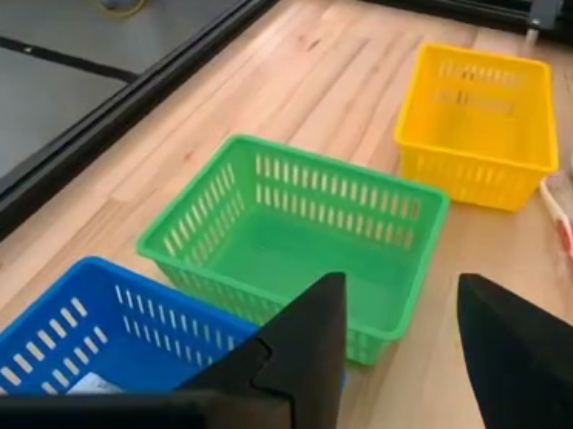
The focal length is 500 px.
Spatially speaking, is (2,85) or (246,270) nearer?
(246,270)

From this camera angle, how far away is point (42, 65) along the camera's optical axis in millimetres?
2203

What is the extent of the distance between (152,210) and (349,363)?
18.6cm

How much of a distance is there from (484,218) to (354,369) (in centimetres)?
15.9

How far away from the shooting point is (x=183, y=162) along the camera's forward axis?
420mm

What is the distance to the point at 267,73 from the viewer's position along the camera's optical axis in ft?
1.68

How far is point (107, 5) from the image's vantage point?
256.5cm

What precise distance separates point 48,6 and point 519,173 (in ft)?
9.13

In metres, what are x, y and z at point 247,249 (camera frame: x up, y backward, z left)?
(-0.023, -0.346, 0.025)

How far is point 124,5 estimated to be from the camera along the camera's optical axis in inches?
102.00

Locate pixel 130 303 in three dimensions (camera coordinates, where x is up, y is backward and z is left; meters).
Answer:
(-0.047, -0.279, 0.081)

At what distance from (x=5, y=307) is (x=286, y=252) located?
0.566 ft

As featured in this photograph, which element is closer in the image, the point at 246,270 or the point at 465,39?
the point at 246,270

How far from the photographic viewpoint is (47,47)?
2.31 meters

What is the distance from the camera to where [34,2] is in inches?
102.82

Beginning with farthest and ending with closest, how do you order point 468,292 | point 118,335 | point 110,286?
point 118,335 > point 110,286 > point 468,292

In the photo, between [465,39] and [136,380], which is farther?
[465,39]

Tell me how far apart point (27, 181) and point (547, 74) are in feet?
1.34

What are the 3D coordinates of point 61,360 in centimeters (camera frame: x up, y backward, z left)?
(-7.4, -27.3, 11.3)

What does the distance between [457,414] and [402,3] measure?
0.51 m

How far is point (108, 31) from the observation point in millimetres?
2402

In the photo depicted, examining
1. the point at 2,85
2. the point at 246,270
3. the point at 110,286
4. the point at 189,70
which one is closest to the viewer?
the point at 110,286

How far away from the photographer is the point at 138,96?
0.46m
